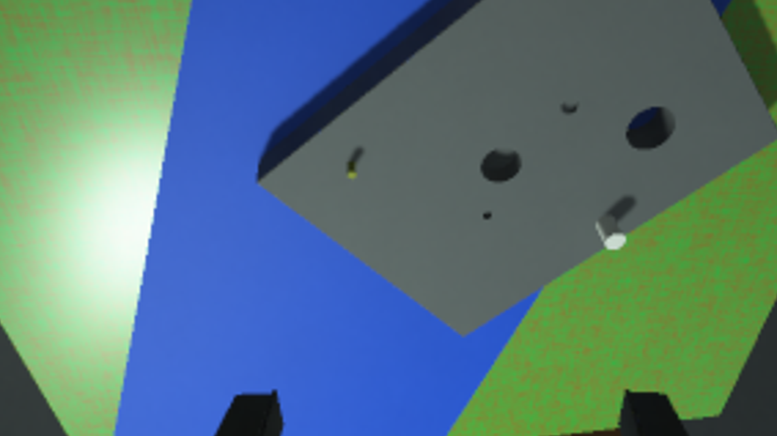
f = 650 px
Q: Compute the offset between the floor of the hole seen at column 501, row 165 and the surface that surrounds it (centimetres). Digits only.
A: 1.2
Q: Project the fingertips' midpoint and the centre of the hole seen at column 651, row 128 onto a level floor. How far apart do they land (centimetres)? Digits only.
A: 14.6
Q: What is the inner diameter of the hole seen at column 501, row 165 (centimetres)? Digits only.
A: 2.1
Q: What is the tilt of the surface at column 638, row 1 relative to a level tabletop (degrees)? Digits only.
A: 0
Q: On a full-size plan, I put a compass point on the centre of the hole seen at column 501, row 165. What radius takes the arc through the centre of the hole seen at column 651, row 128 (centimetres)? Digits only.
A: 7.8
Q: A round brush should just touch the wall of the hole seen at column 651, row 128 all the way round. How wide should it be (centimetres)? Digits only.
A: 2.6
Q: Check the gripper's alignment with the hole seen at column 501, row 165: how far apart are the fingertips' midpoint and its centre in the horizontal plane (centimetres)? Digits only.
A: 9.5
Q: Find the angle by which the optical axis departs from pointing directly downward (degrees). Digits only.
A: 40
